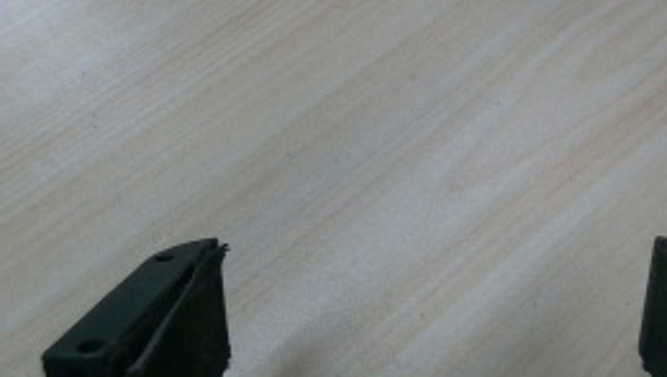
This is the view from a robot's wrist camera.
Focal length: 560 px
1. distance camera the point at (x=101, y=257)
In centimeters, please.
Approx. 14.0cm
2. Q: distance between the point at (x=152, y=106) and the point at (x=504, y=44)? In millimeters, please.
Approx. 99mm
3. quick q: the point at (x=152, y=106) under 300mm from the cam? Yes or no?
Yes
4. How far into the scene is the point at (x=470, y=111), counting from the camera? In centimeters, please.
Approx. 14.7cm
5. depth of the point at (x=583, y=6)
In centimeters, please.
Approx. 15.9cm
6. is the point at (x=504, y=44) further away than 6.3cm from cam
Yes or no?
Yes
